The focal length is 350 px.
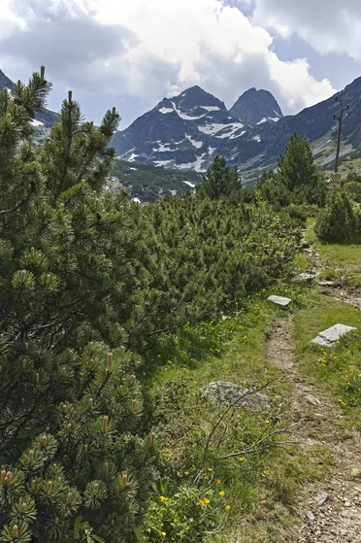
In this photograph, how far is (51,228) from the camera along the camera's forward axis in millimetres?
3661

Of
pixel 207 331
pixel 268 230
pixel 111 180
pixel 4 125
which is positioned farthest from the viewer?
pixel 268 230

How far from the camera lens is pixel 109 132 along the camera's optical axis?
524 cm

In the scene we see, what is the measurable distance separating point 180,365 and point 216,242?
7906 millimetres

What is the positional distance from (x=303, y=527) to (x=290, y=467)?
843 millimetres

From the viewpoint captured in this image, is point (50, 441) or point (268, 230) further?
point (268, 230)

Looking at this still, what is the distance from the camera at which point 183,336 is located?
904 centimetres

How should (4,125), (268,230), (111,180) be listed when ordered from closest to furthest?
(4,125) → (111,180) → (268,230)

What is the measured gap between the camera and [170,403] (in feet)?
20.3

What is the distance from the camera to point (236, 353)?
28.3ft

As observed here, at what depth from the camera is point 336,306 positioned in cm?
1104

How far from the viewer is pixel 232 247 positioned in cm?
1479

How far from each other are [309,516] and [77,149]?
5.81 metres

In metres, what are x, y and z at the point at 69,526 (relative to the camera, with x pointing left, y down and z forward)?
(0.96, 2.20, 2.97)

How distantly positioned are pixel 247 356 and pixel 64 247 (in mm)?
5916

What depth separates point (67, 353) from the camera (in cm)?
366

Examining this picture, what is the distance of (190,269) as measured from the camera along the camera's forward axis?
1088 centimetres

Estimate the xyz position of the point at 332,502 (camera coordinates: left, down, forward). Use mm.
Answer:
(-2022, 3075, 4521)

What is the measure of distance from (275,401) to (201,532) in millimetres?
3167

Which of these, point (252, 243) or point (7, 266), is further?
point (252, 243)

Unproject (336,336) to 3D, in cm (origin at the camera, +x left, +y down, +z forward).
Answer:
(-392, 164, 863)

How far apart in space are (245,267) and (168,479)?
879cm
